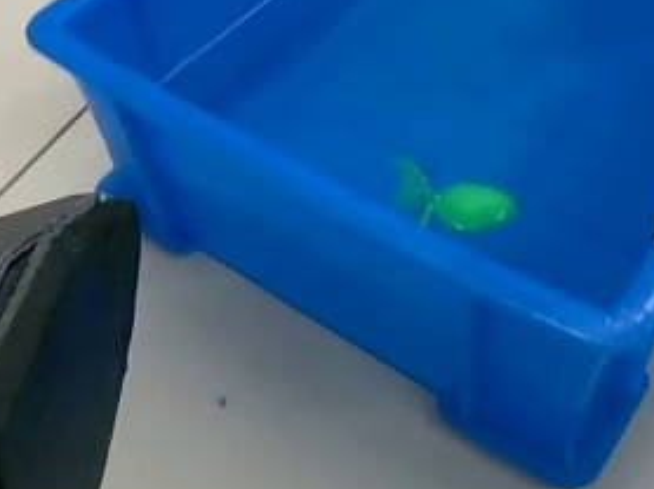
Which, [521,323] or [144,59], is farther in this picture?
[144,59]

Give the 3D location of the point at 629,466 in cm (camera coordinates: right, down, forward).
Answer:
(7.2, 5.3, 22.2)

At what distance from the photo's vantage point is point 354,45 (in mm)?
319

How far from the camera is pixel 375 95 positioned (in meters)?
0.303

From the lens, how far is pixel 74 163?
0.985 ft

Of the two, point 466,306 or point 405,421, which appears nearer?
point 466,306

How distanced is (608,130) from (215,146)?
136 mm

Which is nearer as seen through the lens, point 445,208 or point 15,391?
point 15,391

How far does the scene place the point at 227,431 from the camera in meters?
0.238

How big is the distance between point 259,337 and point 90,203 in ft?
0.563

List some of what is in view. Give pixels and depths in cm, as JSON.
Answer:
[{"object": "fish", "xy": [455, 205], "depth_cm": 26.2}]

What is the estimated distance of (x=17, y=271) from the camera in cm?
7.2

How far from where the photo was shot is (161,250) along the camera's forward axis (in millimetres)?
277

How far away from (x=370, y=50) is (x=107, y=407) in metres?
0.248

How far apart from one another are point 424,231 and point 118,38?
11.8 centimetres

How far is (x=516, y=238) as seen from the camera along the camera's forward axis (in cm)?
25.8

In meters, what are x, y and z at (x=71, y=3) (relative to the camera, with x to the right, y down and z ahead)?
(-0.067, -0.063, 0.241)

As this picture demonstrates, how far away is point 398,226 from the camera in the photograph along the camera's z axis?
0.186 metres
